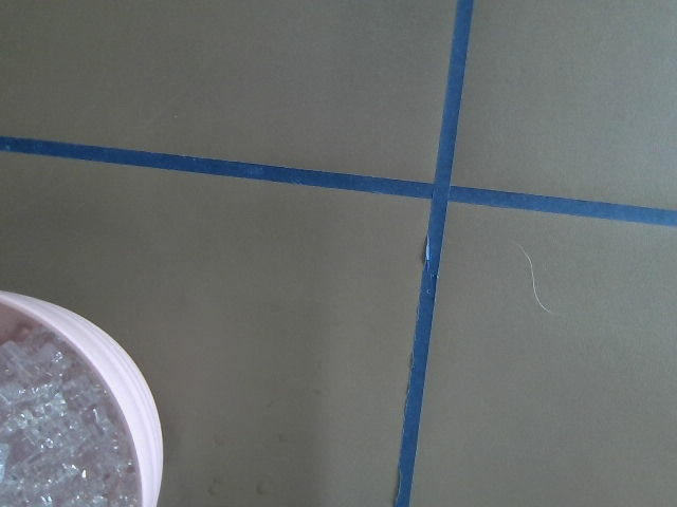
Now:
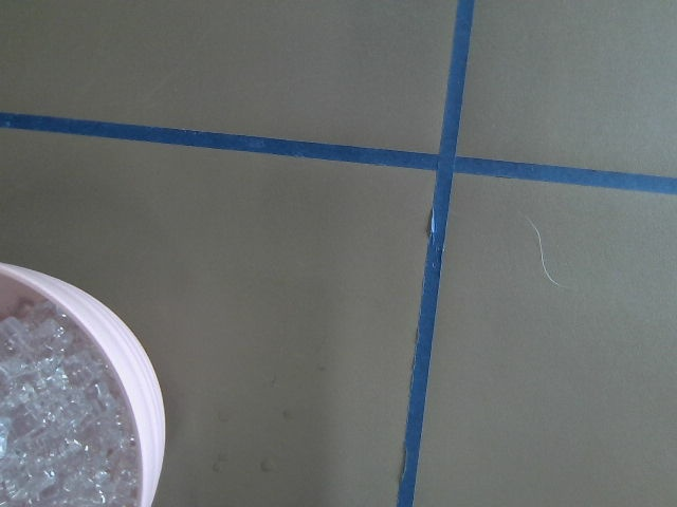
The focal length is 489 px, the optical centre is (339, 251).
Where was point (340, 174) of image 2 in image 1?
[337, 202]
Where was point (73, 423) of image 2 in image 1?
[71, 448]
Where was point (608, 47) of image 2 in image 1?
[598, 81]
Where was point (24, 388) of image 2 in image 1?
[23, 414]
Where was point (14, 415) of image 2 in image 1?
[12, 441]
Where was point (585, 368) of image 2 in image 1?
[575, 393]
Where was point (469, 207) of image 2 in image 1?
[463, 235]
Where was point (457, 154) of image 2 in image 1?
[452, 184]
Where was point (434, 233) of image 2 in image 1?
[428, 260]
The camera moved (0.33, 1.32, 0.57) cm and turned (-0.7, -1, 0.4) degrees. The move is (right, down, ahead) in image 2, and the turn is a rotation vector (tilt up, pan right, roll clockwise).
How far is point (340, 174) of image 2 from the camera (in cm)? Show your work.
Match in image 1: (337, 202)
Lens distortion: small
Corrected for the turn = (337, 202) rotated by (0.7, 1, -0.4) degrees = (345, 196)
Disparity in y = 196 - 174 = 22 px
Pixels from centre = 196 - 251 = -55 px
Depth = (focal length * move down - pixels from centre * move ahead) / disparity = (489 * 1.32 - (-55) * 0.57) / 22 = (645.48 - (-31.35)) / 22 = 676.83 / 22 = 30.8 cm
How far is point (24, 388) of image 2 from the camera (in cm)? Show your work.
Match in image 1: (23, 414)
Lens distortion: small
Corrected for the turn = (23, 414) rotated by (0.7, 1, -0.4) degrees = (37, 408)
Disparity in y = 408 - 388 = 20 px
Pixels from centre = 408 - 251 = 157 px
Depth = (focal length * move down - pixels from centre * move ahead) / disparity = (489 * 1.32 - 157 * 0.57) / 20 = (645.48 - 89.49) / 20 = 555.99 / 20 = 27.8 cm
